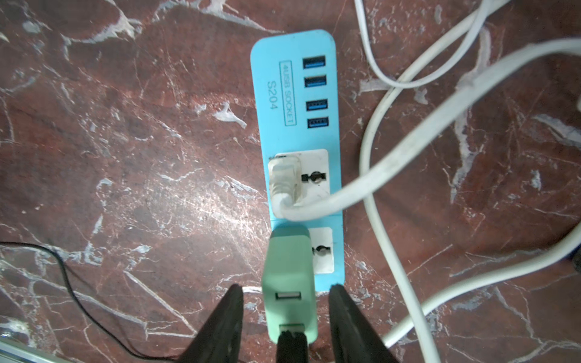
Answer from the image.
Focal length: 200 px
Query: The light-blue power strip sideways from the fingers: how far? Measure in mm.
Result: My estimate is 4 mm to the right.
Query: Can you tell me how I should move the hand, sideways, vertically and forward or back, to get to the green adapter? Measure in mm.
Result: Move the gripper 1 mm to the right, 6 mm up and 5 mm forward.
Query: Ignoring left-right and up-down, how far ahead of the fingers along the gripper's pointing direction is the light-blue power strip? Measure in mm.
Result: 70 mm along the approach axis.
